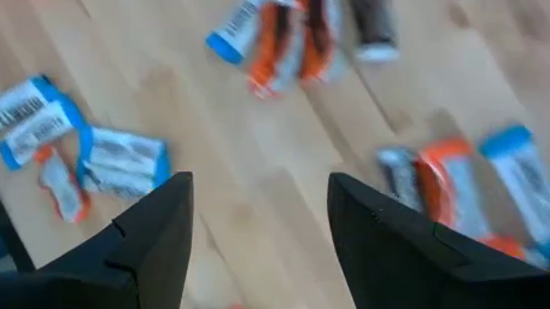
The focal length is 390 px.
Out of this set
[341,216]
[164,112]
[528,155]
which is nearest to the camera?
[341,216]

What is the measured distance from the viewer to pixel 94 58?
0.345 metres

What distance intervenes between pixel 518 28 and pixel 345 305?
25.3 cm

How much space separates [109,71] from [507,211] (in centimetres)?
34.7

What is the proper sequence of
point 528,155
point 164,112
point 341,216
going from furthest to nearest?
point 164,112, point 528,155, point 341,216

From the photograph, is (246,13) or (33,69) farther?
(33,69)

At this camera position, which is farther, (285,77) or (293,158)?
(293,158)

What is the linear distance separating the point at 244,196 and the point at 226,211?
0.87 inches

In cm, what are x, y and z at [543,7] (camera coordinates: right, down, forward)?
(19.2, -10.6, 29.4)

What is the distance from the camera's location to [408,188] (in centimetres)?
31.4

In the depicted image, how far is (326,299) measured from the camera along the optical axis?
13.61 inches

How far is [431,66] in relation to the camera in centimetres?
30.9

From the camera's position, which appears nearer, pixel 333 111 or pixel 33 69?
pixel 333 111

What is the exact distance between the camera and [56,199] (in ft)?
1.165

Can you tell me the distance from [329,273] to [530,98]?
0.666ft

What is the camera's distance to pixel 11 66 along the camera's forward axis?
0.357 metres

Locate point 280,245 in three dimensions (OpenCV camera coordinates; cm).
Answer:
(0.4, 7.8, 34.5)

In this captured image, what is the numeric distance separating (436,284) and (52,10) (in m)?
0.398

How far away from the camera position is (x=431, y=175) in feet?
1.009

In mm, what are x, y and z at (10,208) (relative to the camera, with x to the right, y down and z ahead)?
(-271, 56, 378)

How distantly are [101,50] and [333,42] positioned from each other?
20.9 cm

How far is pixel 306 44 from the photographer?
0.302 meters

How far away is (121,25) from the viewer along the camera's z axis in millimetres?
337
